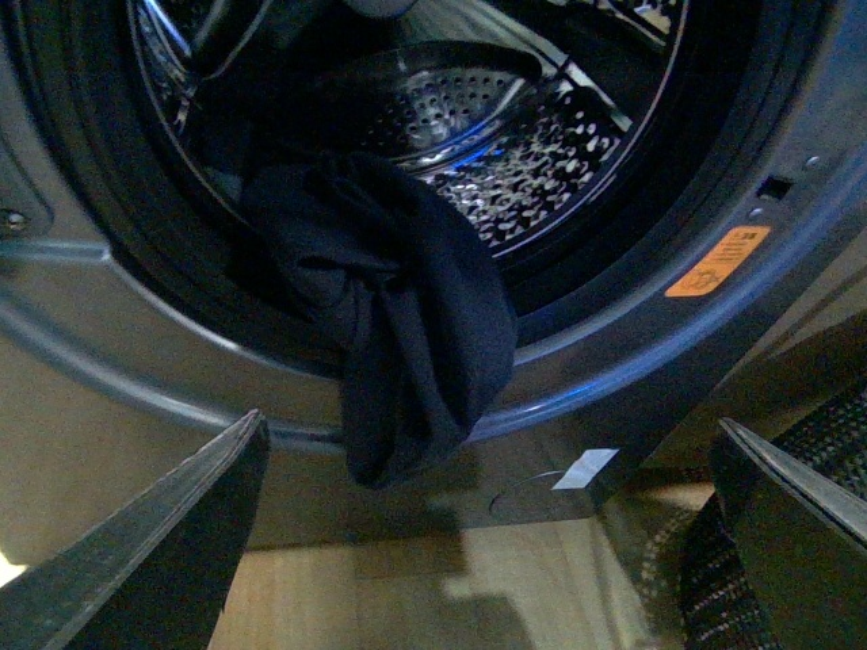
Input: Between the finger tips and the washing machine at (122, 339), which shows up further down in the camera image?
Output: The finger tips are further down in the camera image.
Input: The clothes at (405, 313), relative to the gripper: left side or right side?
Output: Looks like left.
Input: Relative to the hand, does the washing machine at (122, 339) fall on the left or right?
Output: Looks like left.
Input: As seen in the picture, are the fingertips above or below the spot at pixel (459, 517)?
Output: In the picture, the fingertips are above the spot at pixel (459, 517).
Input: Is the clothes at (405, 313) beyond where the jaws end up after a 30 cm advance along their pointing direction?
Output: no
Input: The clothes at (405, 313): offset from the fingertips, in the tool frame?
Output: Move 2.6 cm left, 8.6 cm down and 20.9 cm forward.
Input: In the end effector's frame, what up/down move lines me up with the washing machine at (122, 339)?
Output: Shift 9.0 cm down.
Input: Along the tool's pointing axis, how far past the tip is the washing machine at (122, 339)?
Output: Looks like 18.6 cm.
